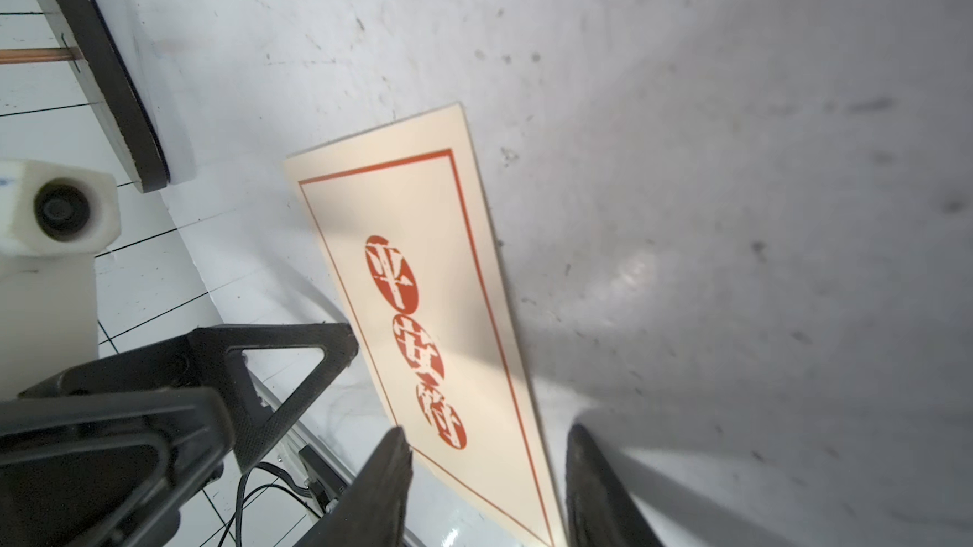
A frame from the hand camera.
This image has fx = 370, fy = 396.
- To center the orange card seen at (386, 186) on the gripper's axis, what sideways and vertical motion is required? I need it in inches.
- You'd move 1.2 inches to the left and 2.0 inches up.
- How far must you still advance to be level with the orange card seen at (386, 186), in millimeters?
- 37 millimeters from the fingertips.
